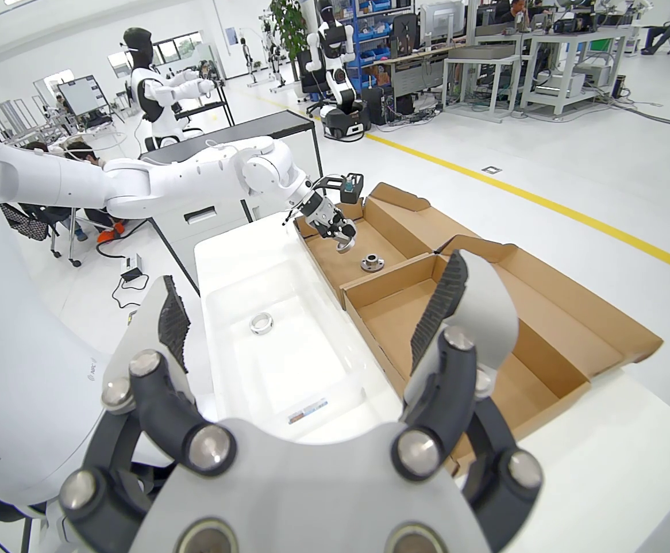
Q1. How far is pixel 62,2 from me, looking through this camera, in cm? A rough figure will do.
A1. 369

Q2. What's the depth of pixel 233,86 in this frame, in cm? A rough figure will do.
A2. 528

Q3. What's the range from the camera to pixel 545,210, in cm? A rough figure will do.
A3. 195

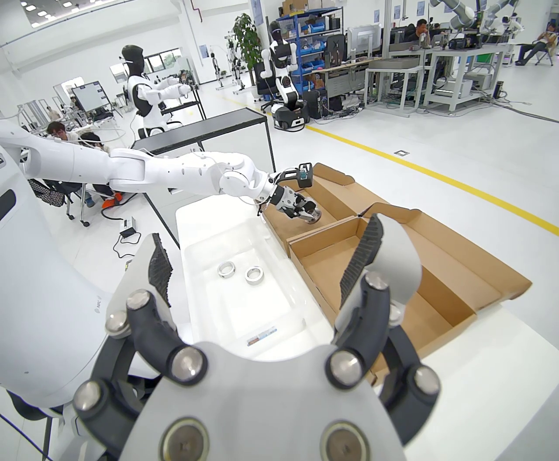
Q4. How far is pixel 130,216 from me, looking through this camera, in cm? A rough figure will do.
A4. 227

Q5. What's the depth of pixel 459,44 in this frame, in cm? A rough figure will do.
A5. 274

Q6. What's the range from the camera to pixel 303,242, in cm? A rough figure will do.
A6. 55

